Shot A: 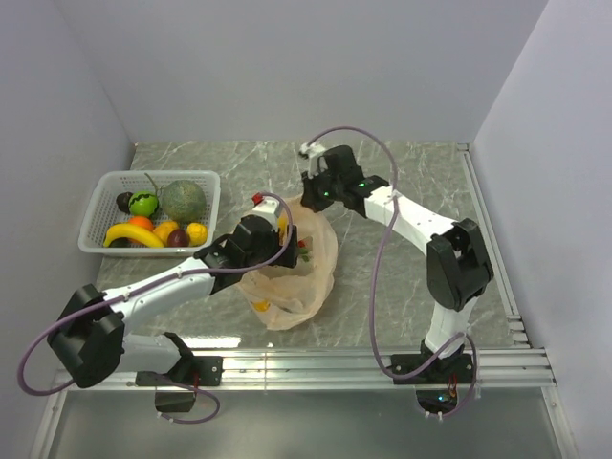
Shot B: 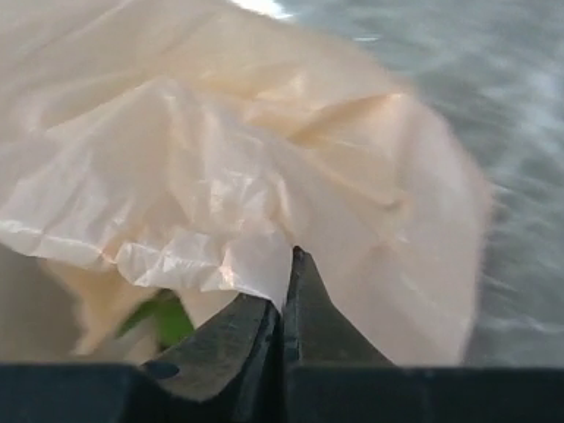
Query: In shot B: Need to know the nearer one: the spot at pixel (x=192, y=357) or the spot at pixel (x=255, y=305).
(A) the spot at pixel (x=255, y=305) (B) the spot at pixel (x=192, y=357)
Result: (B) the spot at pixel (x=192, y=357)
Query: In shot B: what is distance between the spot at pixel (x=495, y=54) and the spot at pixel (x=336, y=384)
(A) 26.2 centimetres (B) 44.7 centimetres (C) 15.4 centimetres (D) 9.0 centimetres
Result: (A) 26.2 centimetres
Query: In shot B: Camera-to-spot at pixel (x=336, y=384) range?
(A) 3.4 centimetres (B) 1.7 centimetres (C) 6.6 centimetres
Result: (A) 3.4 centimetres
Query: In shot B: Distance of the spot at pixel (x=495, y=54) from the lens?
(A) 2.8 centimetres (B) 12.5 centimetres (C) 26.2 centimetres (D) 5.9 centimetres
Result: (C) 26.2 centimetres
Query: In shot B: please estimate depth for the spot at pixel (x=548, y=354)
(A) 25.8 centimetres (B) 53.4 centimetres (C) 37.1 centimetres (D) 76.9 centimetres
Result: (A) 25.8 centimetres
